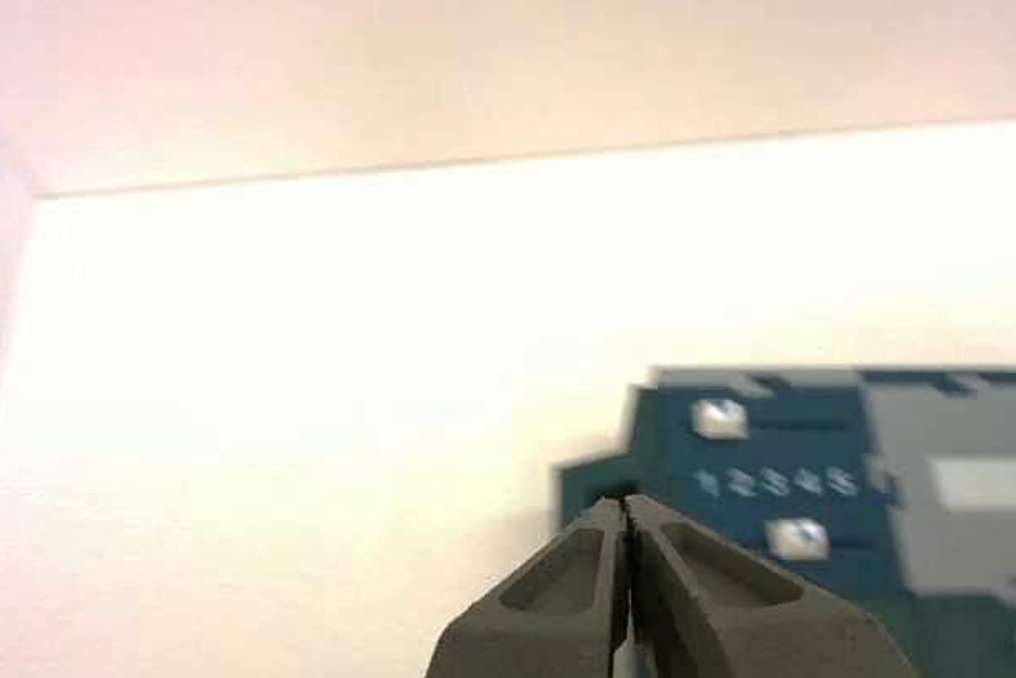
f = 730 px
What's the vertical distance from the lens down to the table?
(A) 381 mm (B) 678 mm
(A) 381 mm
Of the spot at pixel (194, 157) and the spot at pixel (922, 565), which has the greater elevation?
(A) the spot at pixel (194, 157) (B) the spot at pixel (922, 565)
(B) the spot at pixel (922, 565)
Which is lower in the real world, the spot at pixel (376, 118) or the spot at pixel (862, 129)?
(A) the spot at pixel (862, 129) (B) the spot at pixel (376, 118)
(A) the spot at pixel (862, 129)
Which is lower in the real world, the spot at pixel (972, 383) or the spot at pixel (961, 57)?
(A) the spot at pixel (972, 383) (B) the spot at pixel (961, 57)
(B) the spot at pixel (961, 57)
